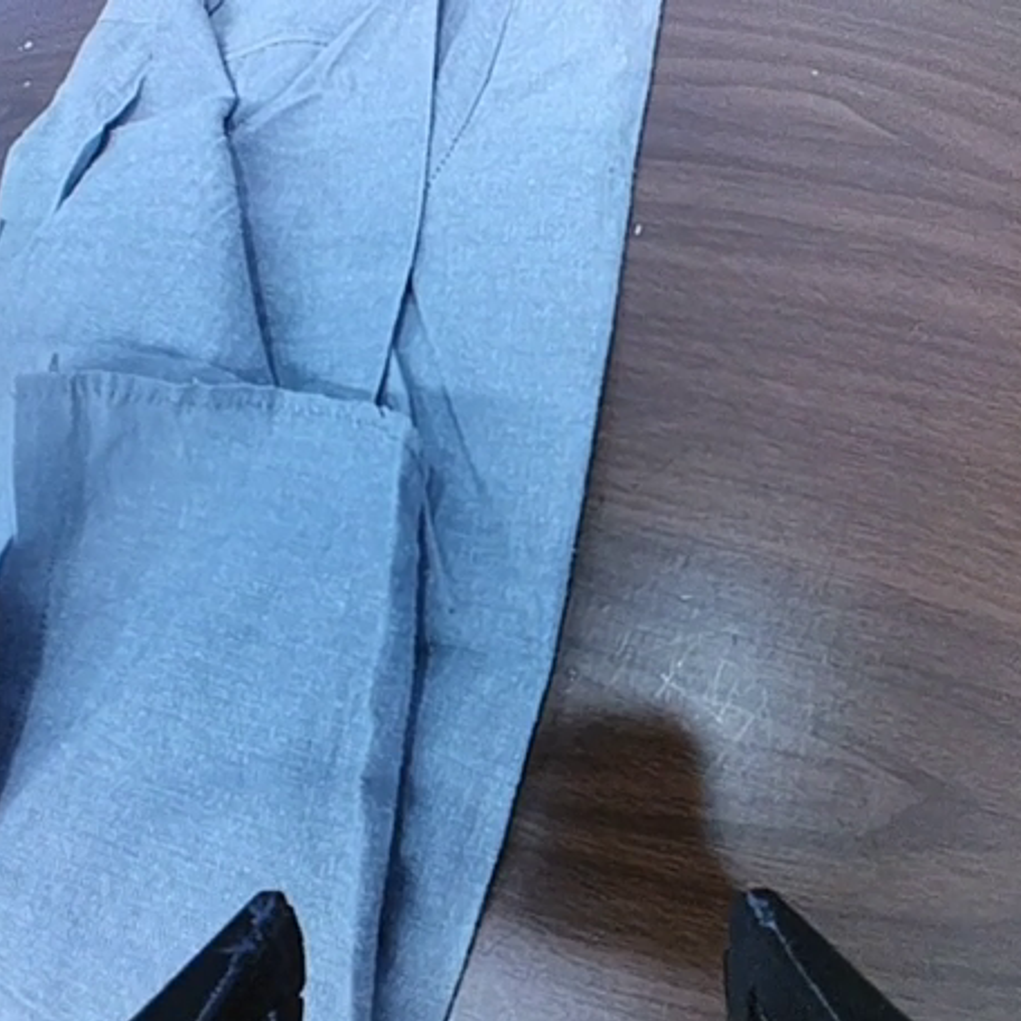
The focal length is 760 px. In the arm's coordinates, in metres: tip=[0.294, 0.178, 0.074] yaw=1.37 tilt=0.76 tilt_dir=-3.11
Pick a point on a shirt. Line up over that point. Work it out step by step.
Shirt: at (225, 563)
Going straight down, the gripper lands at: (579, 878)
Gap right in the image ≈ -0.078 m
Gap up in the image ≈ 0.071 m
Image right, in the arm's axes = (cos(yaw), sin(yaw)) = (cos(1.37), sin(1.37)) = (0.199, 0.980)
Image up, in the arm's axes = (-sin(yaw), cos(yaw)) = (-0.980, 0.199)
Move = gap right × image right + gap up × image up = -0.078 × (0.199, 0.980) + 0.071 × (-0.980, 0.199) = (-0.085, -0.062) m
Target = tip + move = (0.294, 0.178) + (-0.085, -0.062) = (0.209, 0.116) m
Distance to move = √((-0.085)² + (-0.062)²) = 0.105 m
Lined up before moving (within 0.02 m)? 0.105 ≥ 0.02, so no
